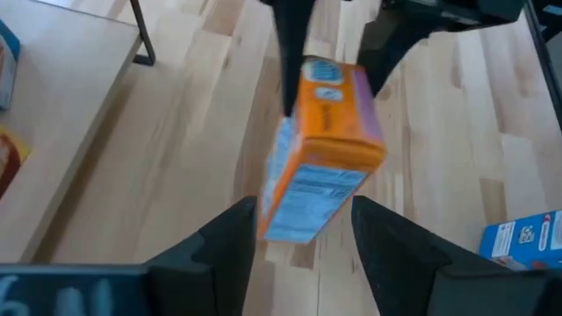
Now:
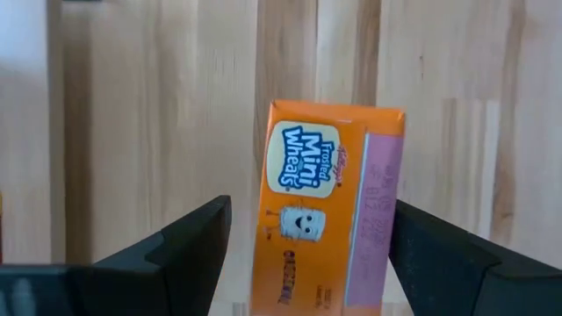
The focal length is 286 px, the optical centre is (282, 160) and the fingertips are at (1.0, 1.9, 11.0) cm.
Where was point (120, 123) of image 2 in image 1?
[136, 136]
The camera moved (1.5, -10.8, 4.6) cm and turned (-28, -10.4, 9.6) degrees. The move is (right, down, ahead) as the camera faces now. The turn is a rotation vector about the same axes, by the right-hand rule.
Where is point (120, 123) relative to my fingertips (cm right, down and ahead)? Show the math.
Same point in image 1: (136, 136)
Lens distortion: small
Corrected for the turn = (136, 136) rotated by (28, 10.4, -9.6) degrees = (166, 10)
Shift in y = 10 − 123 = -113 px
Pixels from centre = 10 − 160 = -150 px
Depth = (focal length × move down − pixels from centre × move ahead) ÷ shift = (286 × (-10.8) − (-150) × 4.6) ÷ (-113) = (-3088.8 − (-690)) ÷ (-113) = -2398.8 ÷ (-113) = 21.2 cm
Right of the camera ≈ -12.2 cm
Down from the camera ≈ -2.8 cm
Offset = (right, down, depth) − fingertips = (-12.2, -2.8, 21.2) − (1.0, 1.9, 11.0) = (-13.2, -4.7, 10.2) cm
Between the fingers? no
